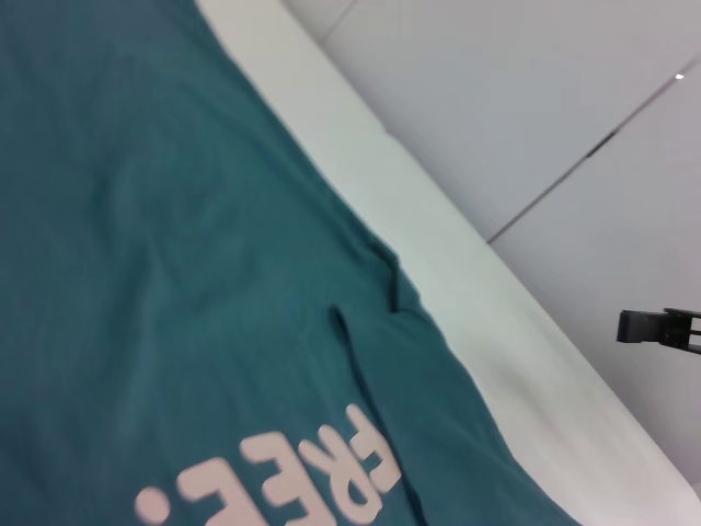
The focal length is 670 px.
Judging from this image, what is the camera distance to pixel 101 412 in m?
0.255

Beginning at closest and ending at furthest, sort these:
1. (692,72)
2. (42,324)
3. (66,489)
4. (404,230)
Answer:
(66,489)
(42,324)
(404,230)
(692,72)

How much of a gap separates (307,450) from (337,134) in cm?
47.2

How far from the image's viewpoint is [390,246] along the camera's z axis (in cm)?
61.0

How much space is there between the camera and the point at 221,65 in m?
0.607

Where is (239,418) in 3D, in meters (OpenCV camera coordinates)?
(-0.048, 0.069, 0.309)

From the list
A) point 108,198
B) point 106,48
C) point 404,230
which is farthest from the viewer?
point 404,230

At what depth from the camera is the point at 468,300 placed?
0.658m

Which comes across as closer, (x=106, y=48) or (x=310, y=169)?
(x=106, y=48)

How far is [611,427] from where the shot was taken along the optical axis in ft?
2.333

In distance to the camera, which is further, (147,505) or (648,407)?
(648,407)

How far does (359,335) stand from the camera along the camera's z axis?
1.445 feet

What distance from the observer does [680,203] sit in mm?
795

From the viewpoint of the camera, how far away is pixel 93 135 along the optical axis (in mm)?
386

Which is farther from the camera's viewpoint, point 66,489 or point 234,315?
point 234,315

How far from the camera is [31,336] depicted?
25.7 cm

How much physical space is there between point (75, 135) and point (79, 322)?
14.0cm

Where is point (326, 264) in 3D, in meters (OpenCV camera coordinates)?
(-0.012, -0.002, 0.480)

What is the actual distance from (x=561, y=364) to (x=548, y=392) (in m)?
0.103

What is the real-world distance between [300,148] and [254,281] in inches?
9.02

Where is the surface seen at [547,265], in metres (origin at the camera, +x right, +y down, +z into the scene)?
(0.265, -0.002, 0.872)

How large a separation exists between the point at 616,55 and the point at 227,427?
2.343ft

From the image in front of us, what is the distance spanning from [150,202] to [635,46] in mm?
658
